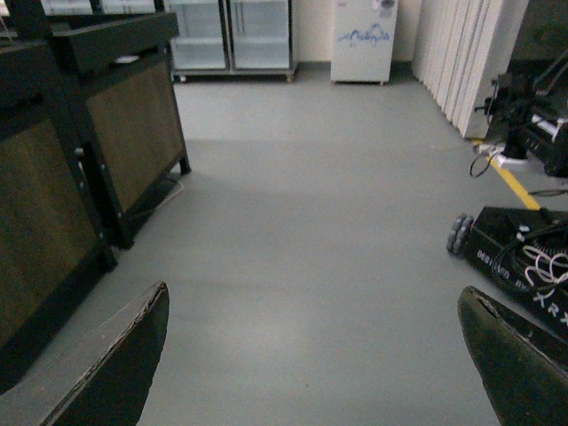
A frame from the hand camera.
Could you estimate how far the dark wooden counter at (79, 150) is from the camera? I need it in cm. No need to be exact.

107 cm

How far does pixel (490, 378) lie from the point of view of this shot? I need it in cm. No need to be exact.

9 cm

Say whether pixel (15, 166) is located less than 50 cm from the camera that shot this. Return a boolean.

false

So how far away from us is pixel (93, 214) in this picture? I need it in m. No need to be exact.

1.12 m

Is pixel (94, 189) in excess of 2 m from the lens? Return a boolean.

false

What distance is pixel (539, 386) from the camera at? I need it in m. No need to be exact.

0.07 m

